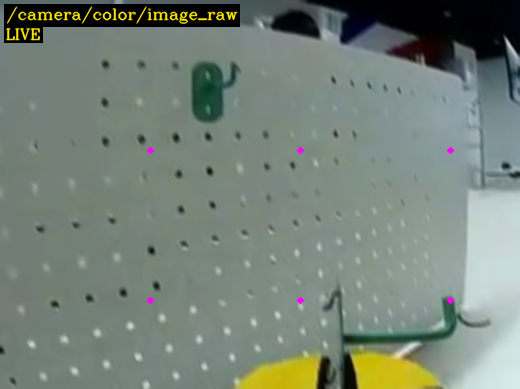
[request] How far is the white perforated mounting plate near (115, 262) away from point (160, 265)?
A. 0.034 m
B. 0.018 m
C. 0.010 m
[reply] A
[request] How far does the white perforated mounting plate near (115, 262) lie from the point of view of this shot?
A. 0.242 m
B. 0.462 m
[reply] A
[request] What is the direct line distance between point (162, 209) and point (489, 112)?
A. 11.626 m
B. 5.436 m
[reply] B
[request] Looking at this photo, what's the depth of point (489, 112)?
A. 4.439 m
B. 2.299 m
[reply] A
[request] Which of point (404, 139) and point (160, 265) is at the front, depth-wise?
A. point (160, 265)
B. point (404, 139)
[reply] A
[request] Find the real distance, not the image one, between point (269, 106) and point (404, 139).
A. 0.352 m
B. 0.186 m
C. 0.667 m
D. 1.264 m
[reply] B
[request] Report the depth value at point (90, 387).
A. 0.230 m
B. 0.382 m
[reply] A
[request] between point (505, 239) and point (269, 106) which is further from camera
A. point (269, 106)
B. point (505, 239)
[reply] B
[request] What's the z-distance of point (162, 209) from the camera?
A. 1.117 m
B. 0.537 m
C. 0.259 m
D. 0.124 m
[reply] C
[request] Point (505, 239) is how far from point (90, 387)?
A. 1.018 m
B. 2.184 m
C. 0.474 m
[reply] A
